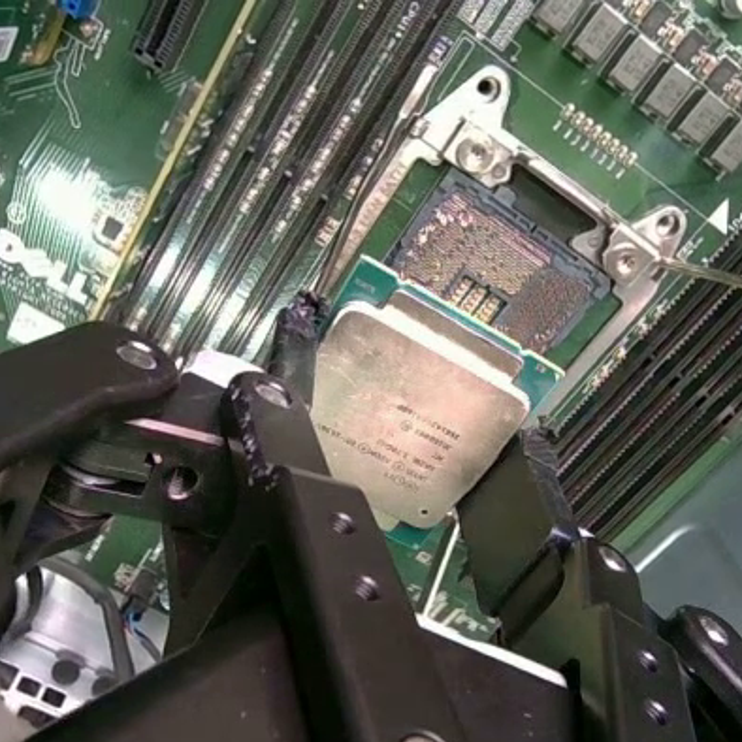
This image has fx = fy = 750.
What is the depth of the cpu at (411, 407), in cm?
14.5
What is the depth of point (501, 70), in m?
0.17
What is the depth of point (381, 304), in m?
0.14
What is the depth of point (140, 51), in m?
0.16
